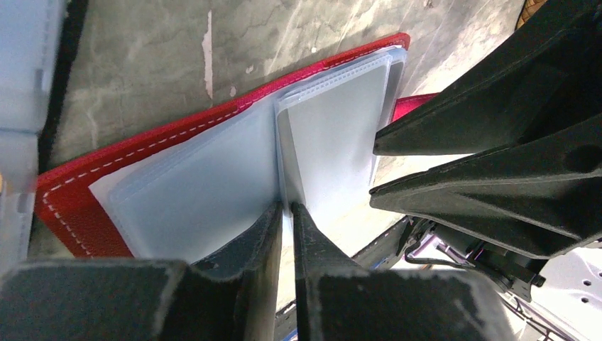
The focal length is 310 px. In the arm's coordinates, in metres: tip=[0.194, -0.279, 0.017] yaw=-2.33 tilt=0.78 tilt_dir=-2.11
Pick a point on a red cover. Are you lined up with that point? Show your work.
Red cover: at (72, 213)
Where the gripper would land if it went straight down: (276, 199)
Error right in the picture: about -0.071 m
Error up in the picture: about 0.054 m (measured in the arm's xy plane; from this camera angle, the point appears below the landing spot)
Picture right, in the arm's axes = (cos(yaw), sin(yaw)) = (cos(-2.33), sin(-2.33)) = (-0.688, -0.725)
Picture up, in the arm's axes = (-sin(yaw), cos(yaw)) = (0.725, -0.688)
Move = error right * picture right + error up * picture up = -0.071 * (-0.688, -0.725) + 0.054 * (0.725, -0.688) = (0.088, 0.014) m
Goal = tip + move = (0.194, -0.279) + (0.088, 0.014) = (0.282, -0.265) m
Distance to move = sqrt(0.088^2 + 0.014^2) = 0.089 m
Lined up (within 0.02 m)? 0.089 >= 0.02, so no
